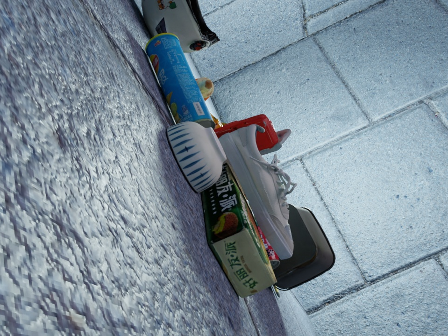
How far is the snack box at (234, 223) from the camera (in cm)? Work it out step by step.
Opposite edges: (223, 165), (269, 286)
Physical size across the line of sight ≈ 21.4 cm
Size in the image = √((269 - 223)² + (286 - 165)²) = 129 px
Focal length ≈ 430 px
Depth = focal length × physical size / size in the image = 430 × 21.4 / 129 = 71.3 cm
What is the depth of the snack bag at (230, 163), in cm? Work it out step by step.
Opposite edges: (230, 131), (247, 200)
Physical size across the line of sight ≈ 19.5 cm
Size in the image = √((247 - 230)² + (200 - 131)²) = 71 px
Depth = focal length × physical size / size in the image = 430 × 19.5 / 71 = 118.1 cm
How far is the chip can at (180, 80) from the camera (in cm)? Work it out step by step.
Opposite edges: (164, 33), (205, 127)
Physical size across the line of sight ≈ 19.8 cm
Size in the image = √((205 - 164)² + (127 - 33)²) = 103 px
Depth = focal length × physical size / size in the image = 430 × 19.8 / 103 = 82.7 cm
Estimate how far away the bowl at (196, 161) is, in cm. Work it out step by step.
Opposite edges: (180, 122), (212, 185)
Physical size across the line of sight ≈ 11.3 cm
Size in the image = √((212 - 180)² + (185 - 122)²) = 71 px
Depth = focal length × physical size / size in the image = 430 × 11.3 / 71 = 68.4 cm
